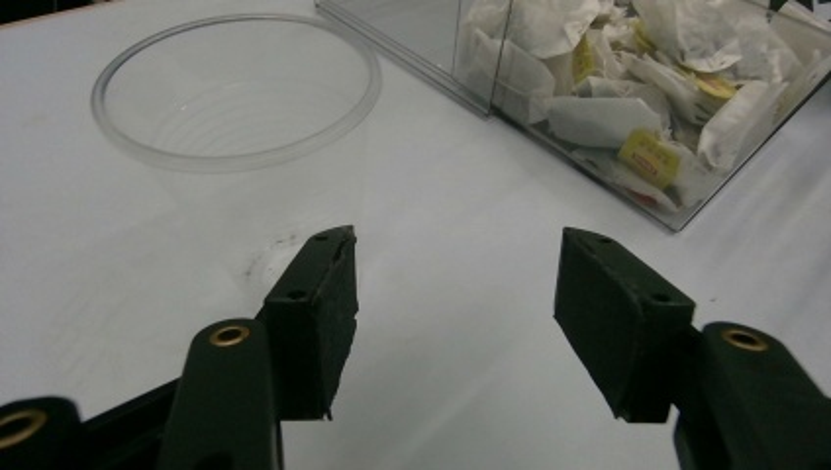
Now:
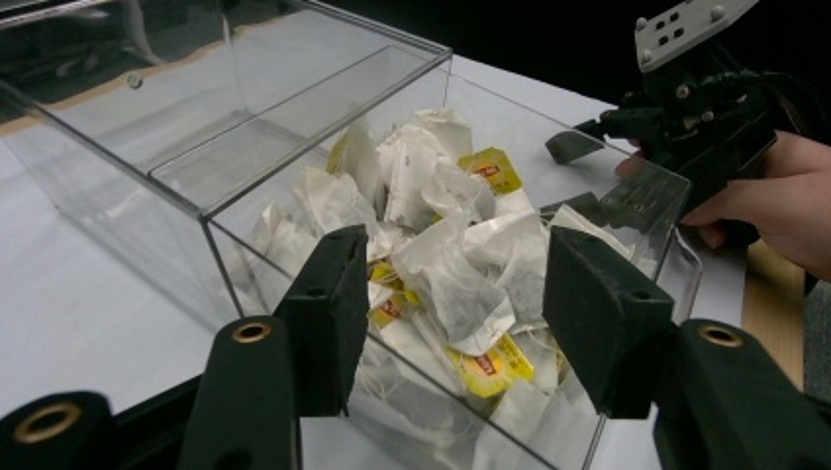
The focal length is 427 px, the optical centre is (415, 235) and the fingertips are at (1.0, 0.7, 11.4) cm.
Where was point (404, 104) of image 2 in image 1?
out of view
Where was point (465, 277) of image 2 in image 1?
[703, 16]
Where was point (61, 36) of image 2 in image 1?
out of view
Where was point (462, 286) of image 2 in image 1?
[698, 23]
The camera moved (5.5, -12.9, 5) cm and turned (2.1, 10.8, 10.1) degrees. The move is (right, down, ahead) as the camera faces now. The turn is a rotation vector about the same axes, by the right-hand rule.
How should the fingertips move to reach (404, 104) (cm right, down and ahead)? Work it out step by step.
Match in image 1: out of view, so can't triangulate
Estimated depth ≈ 22.0 cm
Right of the camera = (x - centre x) · depth / focal length = (404 - 415) · 22.0 / 427 = -0.6 cm
Down from the camera = (y - centre y) · depth / focal length = (104 - 235) · 22.0 / 427 = -6.7 cm
Offset = (right, down, depth) - fingertips = (-0.6, -6.7, 22.0) - (1.0, 0.7, 11.4) = (-1.6, -7.4, 10.6) cm
If I closed now, would that point be between the fingertips? no
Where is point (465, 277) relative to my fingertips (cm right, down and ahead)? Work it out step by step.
Match in image 1: (703, 16)
Lens distortion: small
Corrected for the turn = (703, 16) rotated by (-2.1, -10.8, -10.1) degrees = (559, 19)
Parallax in y = 19 - 277 = -258 px
Pixels from centre = 19 - 235 = -216 px
Depth = (focal length · move down - pixels from centre · move ahead) / parallax = (427 · (-12.9) - (-216) · 5) / (-258) = (-5508.3 - (-1080)) / (-258) = -4428.3 / (-258) = 17.2 cm
Right of the camera = (x - centre x) · depth / focal length = (465 - 415) · 17.2 / 427 = 2.0 cm
Down from the camera = (y - centre y) · depth / focal length = (277 - 235) · 17.2 / 427 = 1.7 cm
Offset = (right, down, depth) - fingertips = (2.0, 1.7, 17.2) - (1.0, 0.7, 11.4) = (1.0, 1.0, 5.8) cm
If I closed now, would that point be between the fingertips? no
